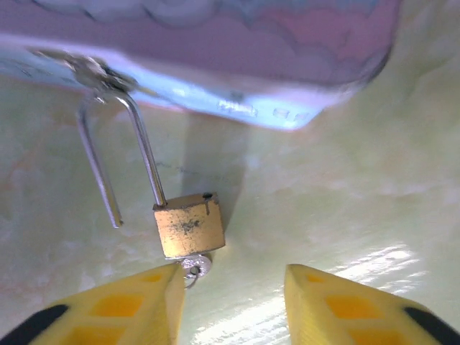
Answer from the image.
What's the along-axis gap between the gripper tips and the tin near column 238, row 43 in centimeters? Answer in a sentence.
It's 0.8 cm.
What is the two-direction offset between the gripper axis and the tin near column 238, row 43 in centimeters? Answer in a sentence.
Translate 0.1 cm right and 6.6 cm up.
